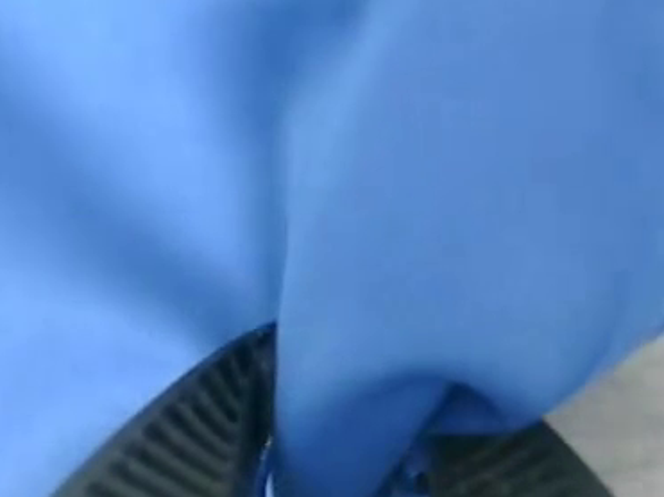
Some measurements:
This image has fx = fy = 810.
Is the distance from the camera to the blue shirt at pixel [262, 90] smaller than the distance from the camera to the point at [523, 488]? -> nope
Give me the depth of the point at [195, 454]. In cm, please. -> 10cm
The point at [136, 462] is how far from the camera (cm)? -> 10cm
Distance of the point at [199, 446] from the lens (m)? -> 0.10m
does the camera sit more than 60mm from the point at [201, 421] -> yep
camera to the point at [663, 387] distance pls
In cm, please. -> 16cm
